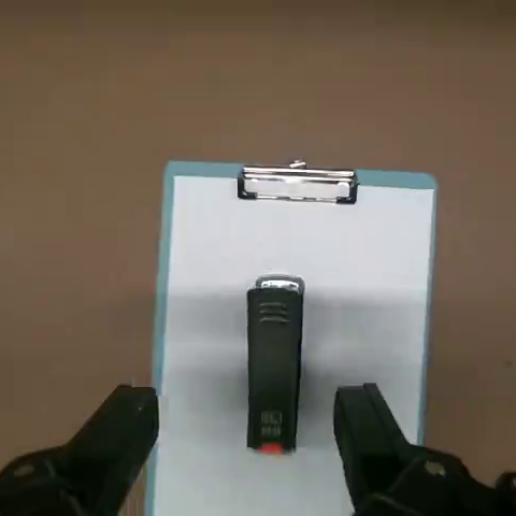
What width must the gripper clear to close on the clip, in centimetres?
3.0
real length of the clip, in centimetres?
9.5
Tell me which of the clip and the stapler sits nearer to the lens.
stapler
